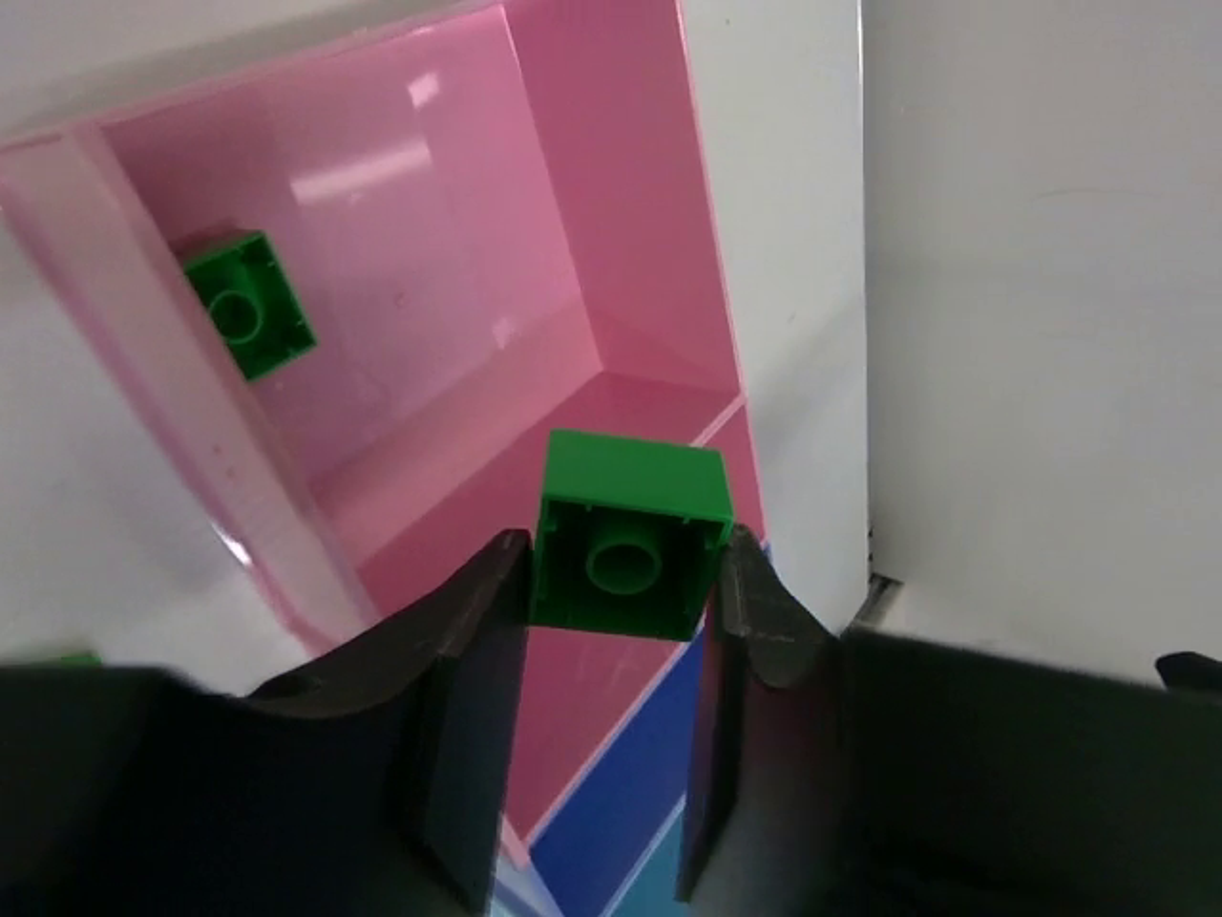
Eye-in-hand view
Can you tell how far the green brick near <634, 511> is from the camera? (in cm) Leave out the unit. 13
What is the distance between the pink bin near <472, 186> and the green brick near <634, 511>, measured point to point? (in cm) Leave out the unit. 17
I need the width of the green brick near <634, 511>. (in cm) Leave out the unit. 3
